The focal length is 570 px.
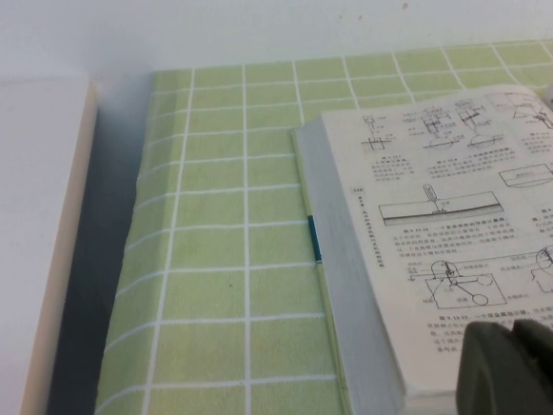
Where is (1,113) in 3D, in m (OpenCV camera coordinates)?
(-0.255, -0.087, 0.542)

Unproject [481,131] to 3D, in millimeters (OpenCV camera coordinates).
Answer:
(153, -56, 432)

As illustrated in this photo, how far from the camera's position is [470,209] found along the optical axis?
0.36m

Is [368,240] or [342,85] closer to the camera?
[368,240]

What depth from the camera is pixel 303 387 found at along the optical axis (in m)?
0.29

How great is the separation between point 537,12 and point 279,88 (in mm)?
280

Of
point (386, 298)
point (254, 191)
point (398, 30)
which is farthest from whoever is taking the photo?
point (398, 30)

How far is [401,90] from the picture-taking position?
53.8cm

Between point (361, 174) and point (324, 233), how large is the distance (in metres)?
0.06

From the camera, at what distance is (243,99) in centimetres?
53.9

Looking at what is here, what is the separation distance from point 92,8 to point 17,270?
27.0cm

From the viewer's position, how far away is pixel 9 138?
508 mm

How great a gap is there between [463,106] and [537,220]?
14.7cm

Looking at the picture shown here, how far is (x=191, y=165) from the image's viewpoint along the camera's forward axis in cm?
46.0

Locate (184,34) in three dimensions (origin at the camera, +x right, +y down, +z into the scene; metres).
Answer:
(-0.089, -0.167, 0.562)

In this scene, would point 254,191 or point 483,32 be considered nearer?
point 254,191

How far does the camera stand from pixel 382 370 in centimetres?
27.7

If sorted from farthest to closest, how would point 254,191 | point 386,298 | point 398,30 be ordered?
point 398,30 > point 254,191 > point 386,298

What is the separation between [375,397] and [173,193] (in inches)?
8.88

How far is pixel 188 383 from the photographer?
0.30 metres

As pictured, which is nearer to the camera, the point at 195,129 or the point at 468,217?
the point at 468,217

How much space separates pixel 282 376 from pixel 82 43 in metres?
0.40

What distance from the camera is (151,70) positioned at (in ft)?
1.91
